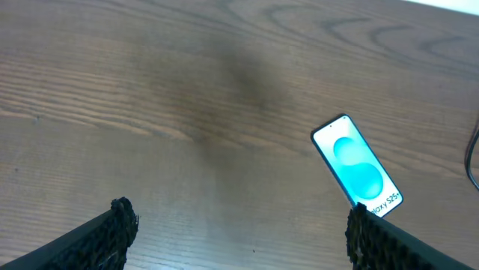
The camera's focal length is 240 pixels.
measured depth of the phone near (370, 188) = 36.4 centimetres
